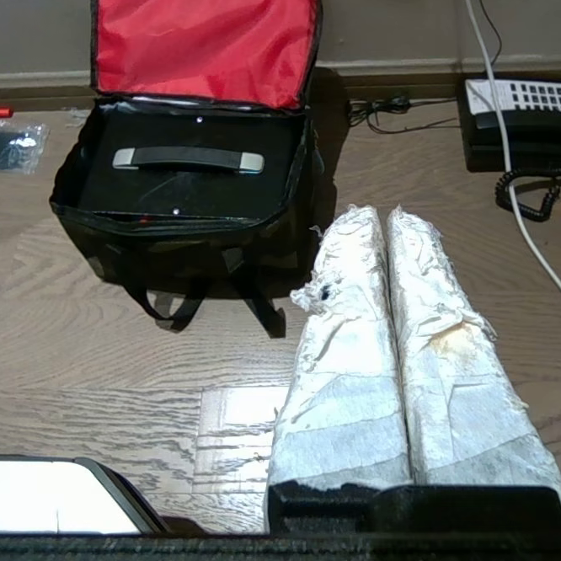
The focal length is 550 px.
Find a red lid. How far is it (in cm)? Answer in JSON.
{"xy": [204, 29], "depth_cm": 74.0}
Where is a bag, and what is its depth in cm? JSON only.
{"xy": [182, 200], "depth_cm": 68.1}
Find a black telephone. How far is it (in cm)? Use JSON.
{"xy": [559, 138], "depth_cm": 82.2}
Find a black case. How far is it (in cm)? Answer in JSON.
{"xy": [167, 252], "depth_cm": 67.4}
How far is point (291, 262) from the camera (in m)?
0.737
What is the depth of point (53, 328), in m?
0.771
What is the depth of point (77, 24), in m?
0.818
